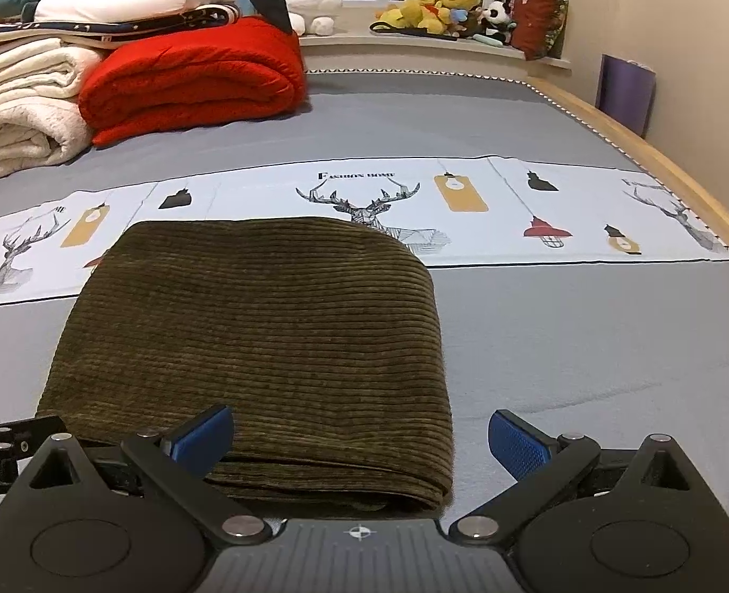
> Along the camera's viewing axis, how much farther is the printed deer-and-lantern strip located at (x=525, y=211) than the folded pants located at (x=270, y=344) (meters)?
0.248
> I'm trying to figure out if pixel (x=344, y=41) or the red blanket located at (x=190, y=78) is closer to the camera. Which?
red blanket located at (x=190, y=78)
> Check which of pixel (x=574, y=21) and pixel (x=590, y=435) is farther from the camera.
pixel (x=574, y=21)
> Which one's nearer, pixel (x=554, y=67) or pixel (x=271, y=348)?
pixel (x=271, y=348)
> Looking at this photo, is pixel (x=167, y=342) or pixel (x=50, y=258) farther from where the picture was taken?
pixel (x=50, y=258)
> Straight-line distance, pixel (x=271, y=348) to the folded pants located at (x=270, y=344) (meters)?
0.005
